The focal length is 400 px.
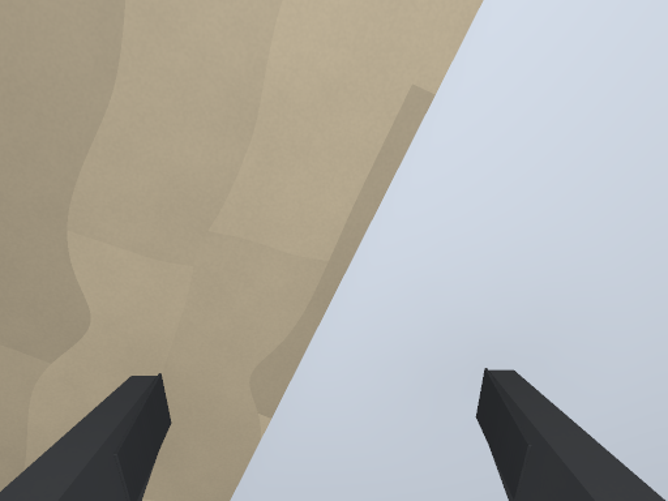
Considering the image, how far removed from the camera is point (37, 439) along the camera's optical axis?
0.118 metres

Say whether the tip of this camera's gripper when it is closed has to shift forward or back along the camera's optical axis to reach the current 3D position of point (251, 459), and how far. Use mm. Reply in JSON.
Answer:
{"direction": "forward", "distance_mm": 19}

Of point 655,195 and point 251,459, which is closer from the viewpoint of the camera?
point 655,195

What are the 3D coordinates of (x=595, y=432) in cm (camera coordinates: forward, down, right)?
(13.0, 5.9, 8.4)

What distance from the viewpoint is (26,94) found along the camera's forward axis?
0.083 meters

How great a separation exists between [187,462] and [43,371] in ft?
0.162

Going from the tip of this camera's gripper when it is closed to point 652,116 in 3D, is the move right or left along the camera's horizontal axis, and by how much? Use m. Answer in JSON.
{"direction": "right", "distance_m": 0.075}

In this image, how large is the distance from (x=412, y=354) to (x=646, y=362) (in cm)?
7.1

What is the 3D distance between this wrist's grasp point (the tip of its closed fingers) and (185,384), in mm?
40

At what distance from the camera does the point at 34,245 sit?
96 mm

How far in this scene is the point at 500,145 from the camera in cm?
9.3

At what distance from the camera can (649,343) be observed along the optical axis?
0.384 ft

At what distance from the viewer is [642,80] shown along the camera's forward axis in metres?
0.089

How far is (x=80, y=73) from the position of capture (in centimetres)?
8.2

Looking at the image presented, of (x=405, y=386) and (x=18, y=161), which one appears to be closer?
(x=18, y=161)

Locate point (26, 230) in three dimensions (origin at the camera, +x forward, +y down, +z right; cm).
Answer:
(9.4, -0.5, -7.2)

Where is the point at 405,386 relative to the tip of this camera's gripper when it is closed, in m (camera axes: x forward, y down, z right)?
(0.011, 0.001, 0.023)

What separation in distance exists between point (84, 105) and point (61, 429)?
93 millimetres

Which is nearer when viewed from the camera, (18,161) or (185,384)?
(18,161)

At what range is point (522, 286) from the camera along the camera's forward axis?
0.353ft

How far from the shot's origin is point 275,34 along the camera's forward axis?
81mm

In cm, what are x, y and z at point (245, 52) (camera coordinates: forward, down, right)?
(8.2, -4.0, -1.8)

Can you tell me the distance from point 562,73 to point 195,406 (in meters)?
0.126

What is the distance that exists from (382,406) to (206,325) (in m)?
0.057

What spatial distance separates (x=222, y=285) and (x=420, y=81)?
67 mm
